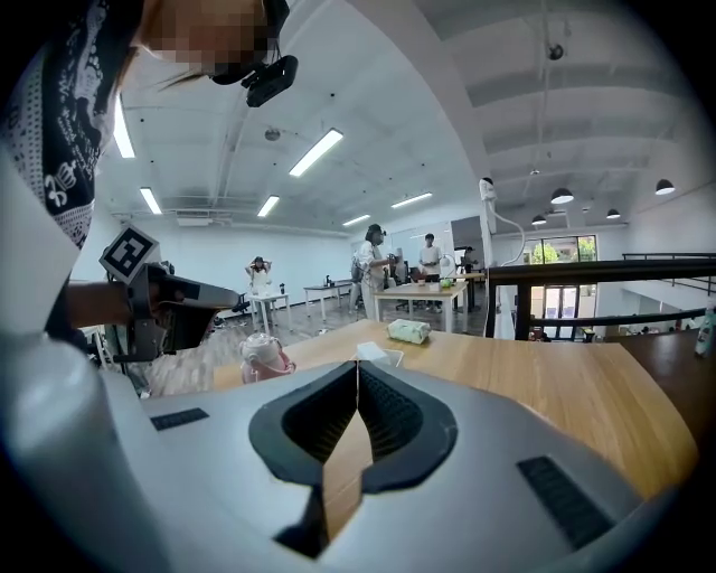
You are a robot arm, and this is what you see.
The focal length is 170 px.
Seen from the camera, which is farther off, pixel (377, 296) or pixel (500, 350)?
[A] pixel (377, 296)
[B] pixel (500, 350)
[A]
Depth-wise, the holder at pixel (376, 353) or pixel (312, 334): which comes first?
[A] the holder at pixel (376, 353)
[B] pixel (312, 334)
[A]
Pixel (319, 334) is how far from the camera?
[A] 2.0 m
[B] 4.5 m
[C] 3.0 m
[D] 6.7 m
[C]
